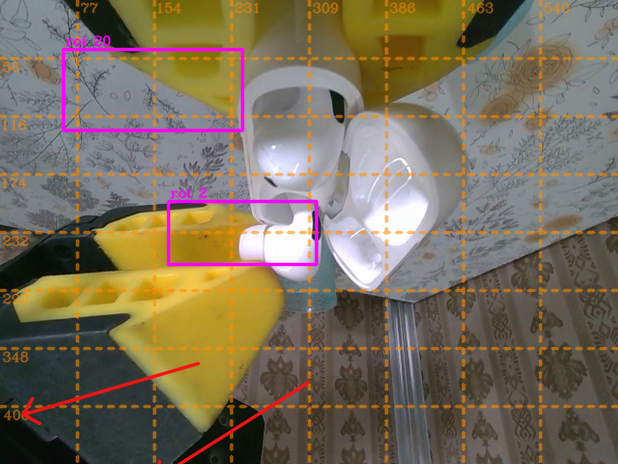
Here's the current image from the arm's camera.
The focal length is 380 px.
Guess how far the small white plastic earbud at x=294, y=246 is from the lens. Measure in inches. Roughly 3.8 inches.
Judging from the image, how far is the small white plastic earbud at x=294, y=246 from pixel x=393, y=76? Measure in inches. Straight line: 1.8 inches.
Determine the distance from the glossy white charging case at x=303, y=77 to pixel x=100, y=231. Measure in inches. Roughly 3.9 inches in a straight line.
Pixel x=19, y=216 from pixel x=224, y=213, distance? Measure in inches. That's roughly 19.6 inches.
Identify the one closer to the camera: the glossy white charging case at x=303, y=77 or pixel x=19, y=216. The glossy white charging case at x=303, y=77 sits closer.
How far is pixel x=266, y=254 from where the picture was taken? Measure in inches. It's 4.0 inches away.
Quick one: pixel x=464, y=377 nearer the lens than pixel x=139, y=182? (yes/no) no
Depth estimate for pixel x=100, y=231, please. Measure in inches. About 4.9 inches from the camera.
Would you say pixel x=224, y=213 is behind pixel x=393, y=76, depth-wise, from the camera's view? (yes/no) yes
